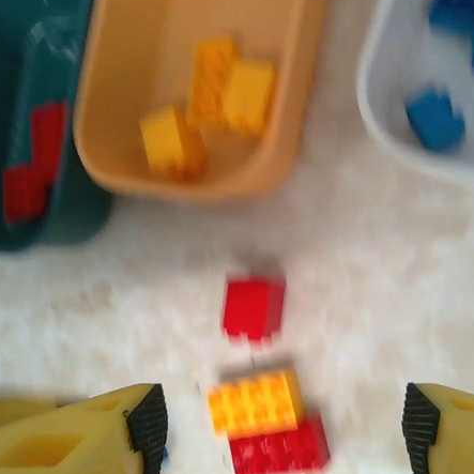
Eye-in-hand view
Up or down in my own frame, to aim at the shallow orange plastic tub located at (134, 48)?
Up.

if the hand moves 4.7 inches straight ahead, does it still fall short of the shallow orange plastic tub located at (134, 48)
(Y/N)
Y.

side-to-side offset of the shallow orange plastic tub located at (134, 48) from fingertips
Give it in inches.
Left 4.7 inches.

